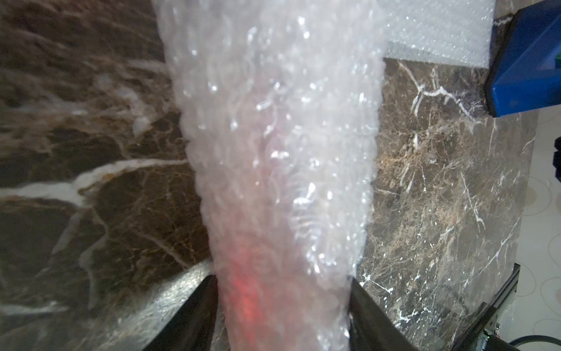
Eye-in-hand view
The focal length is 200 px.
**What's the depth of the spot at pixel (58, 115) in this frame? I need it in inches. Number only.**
3.0

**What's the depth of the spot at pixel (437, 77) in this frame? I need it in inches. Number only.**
8.3

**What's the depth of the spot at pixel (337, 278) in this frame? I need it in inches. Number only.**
3.0

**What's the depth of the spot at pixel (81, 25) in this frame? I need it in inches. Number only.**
3.0

